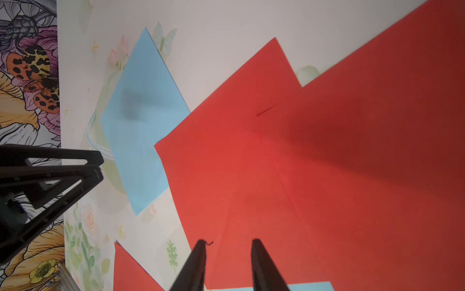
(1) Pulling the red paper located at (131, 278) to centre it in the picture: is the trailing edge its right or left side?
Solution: left
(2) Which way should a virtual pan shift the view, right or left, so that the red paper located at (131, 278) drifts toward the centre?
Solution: left
